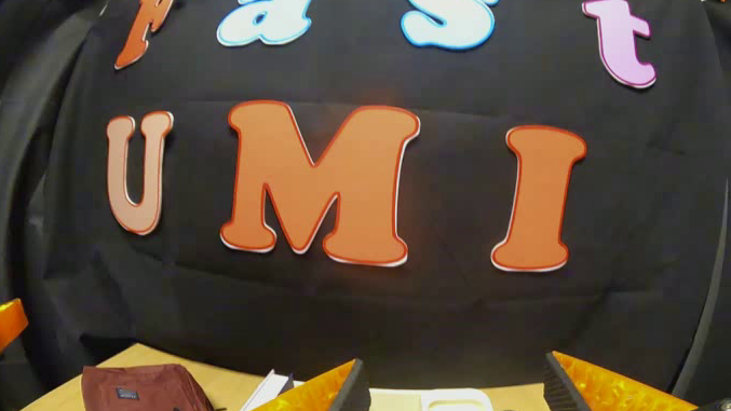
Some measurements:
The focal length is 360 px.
In three-dimensional space, how far apart are the surface at (337, 211) and the surface at (600, 206)? Report lengths in cm. Number only.
50.7

How far is the surface at (337, 211) from me, looking through this camera? Report lengths in cm. Number only.
60.9

So how far away from us is the surface at (503, 105) in this picture? Report lengths in cm. Number only.
56.7

Find the depth of the surface at (600, 206). Report lengths in cm. Number only.
56.3

What is the distance between the surface at (203, 91) and the surface at (614, 385), measured point to point? Report lengths in cm. Number only.
76.1

Under 6 cm from the camera, the surface at (614, 385)? True or false?
false

Estimate the distance between the camera and the surface at (717, 84). Report lengths in cm. Number only.
47.4

